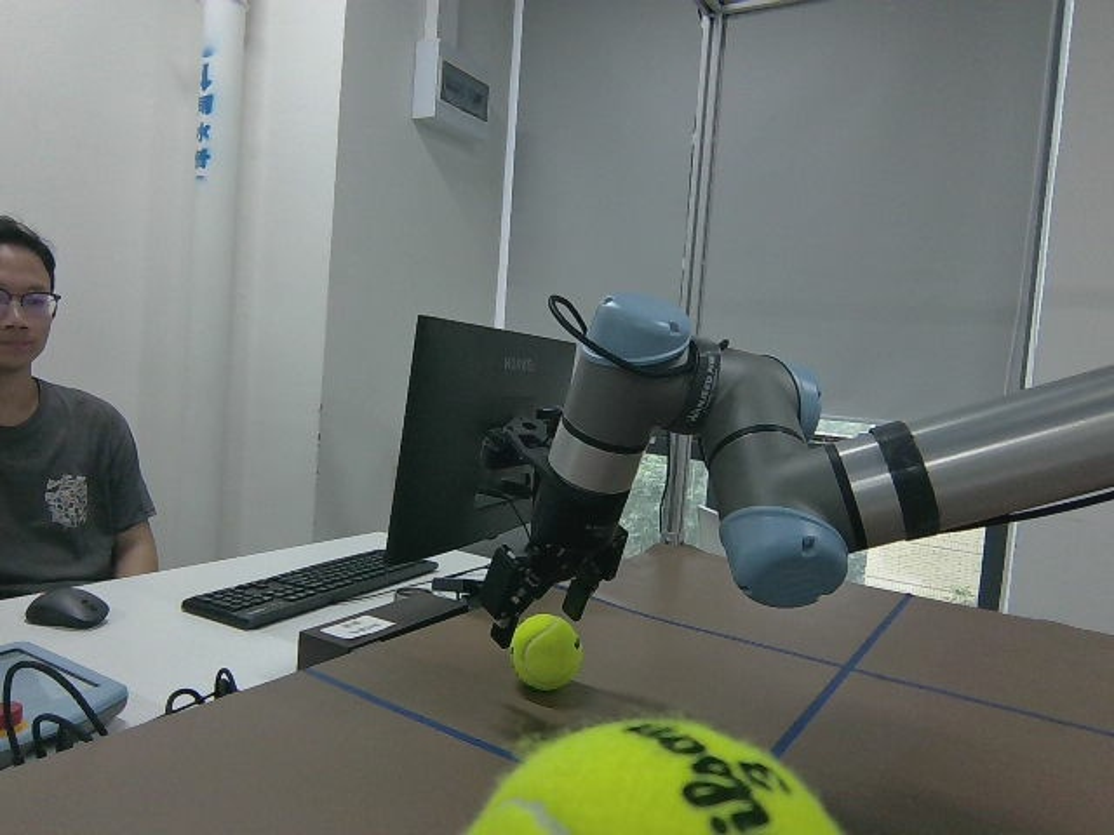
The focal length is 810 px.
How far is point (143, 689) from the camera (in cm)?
90.2
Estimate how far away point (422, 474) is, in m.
1.03
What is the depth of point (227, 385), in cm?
249.0
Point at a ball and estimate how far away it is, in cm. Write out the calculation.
Pixel: (547, 653)
Edges: (546, 614), (546, 689)
Span in the image = 689 - 614 = 75 px
Actual span ≈ 6.6 cm
Distance = focal length · actual span / span in the image = 810 · 6.6 / 75 = 71.3 cm
